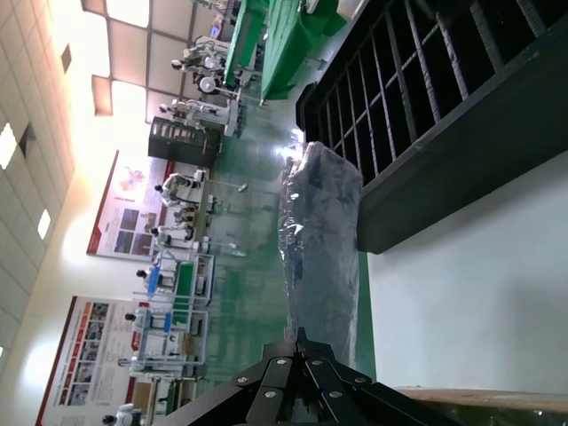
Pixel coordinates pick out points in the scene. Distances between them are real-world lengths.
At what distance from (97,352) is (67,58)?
554.8 centimetres

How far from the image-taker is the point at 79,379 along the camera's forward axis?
20.511 feet

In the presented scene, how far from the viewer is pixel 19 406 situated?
19.137 ft

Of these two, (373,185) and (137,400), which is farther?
(137,400)

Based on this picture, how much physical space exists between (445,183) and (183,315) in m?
6.448

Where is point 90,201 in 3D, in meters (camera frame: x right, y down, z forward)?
(-4.072, -0.201, 7.358)

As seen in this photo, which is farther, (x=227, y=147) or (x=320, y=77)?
(x=227, y=147)

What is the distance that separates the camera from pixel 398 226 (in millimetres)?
543

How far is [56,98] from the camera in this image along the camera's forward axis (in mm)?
6247

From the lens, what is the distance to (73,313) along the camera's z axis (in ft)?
21.530

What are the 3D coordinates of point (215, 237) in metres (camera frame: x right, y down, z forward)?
(-1.333, 0.523, 7.010)

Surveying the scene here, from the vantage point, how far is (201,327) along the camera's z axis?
20.438 ft

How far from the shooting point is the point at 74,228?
7.101 meters

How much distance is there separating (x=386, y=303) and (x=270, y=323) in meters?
2.921

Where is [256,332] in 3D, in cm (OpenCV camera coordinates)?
(-25.9, 127.0, 365.2)

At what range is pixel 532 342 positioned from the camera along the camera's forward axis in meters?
0.371

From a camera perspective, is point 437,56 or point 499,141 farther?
point 437,56

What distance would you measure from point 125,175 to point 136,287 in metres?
2.508

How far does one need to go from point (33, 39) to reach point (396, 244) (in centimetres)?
671.8

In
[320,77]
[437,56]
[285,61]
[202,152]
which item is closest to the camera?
[437,56]

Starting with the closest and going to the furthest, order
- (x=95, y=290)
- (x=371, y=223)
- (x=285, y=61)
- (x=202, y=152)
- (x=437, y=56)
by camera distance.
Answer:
1. (x=437, y=56)
2. (x=371, y=223)
3. (x=285, y=61)
4. (x=95, y=290)
5. (x=202, y=152)

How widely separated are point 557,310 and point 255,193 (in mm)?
4401

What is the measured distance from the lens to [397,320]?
0.571 m
